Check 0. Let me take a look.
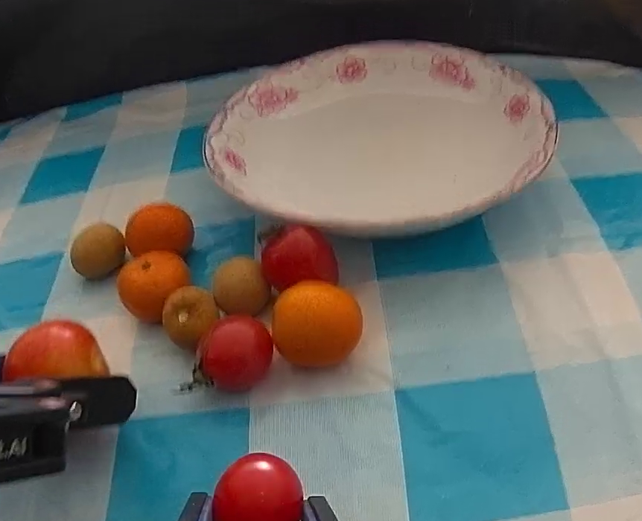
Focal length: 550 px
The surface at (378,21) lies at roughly 37 cm from the camera.
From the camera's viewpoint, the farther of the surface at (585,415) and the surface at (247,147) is the surface at (247,147).
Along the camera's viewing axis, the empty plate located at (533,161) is 24 cm out.
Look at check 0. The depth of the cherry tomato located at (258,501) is 12 cm.
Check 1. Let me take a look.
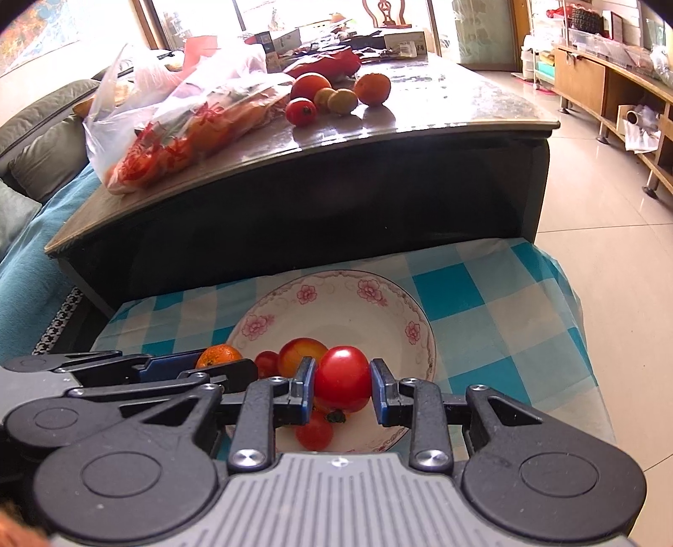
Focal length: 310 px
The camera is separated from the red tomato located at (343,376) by 13 cm.
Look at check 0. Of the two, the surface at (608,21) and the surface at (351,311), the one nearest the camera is the surface at (351,311).
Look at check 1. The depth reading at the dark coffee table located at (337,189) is 27 cm.
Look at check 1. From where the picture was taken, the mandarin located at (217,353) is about 18 cm away.
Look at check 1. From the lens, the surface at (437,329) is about 26 cm away.
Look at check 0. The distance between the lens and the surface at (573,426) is 18 cm.
